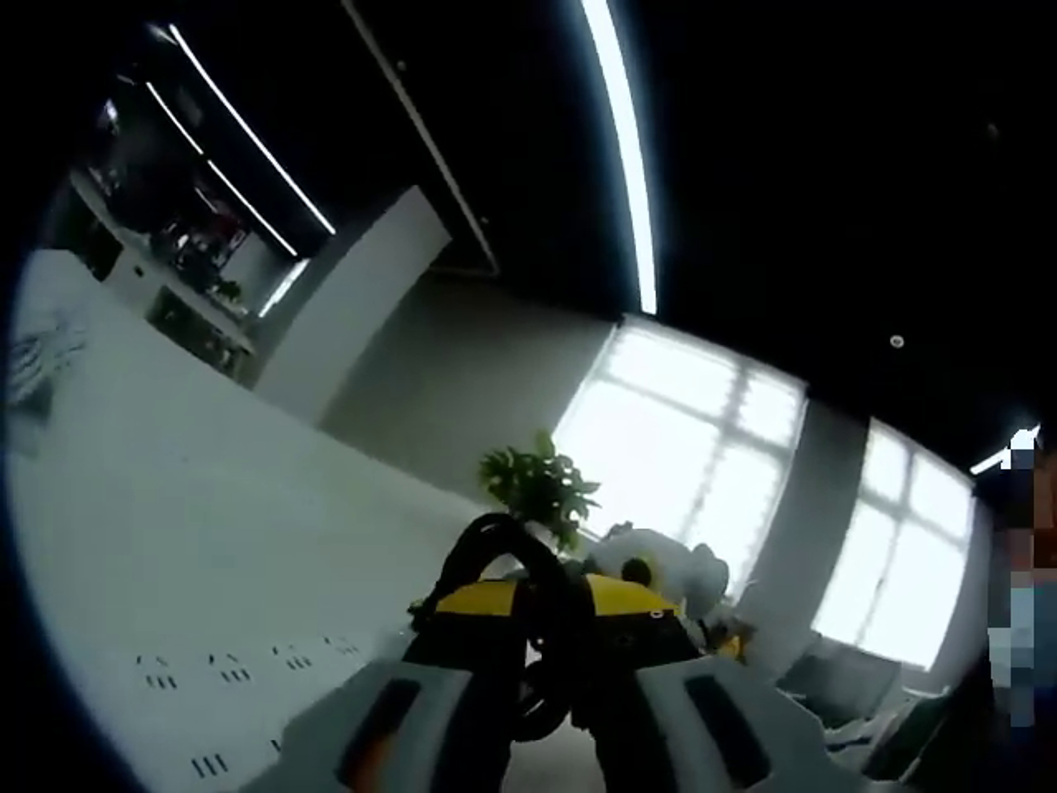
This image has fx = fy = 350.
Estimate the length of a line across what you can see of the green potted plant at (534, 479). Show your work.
Real span ≈ 31.9 cm
Endpoints: (505, 450), (580, 524)
Apparent span = sqrt((580 - 505)^2 + (524 - 450)^2) = 105 px
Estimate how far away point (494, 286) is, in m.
3.235
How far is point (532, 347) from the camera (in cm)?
287.7
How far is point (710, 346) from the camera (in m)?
2.637
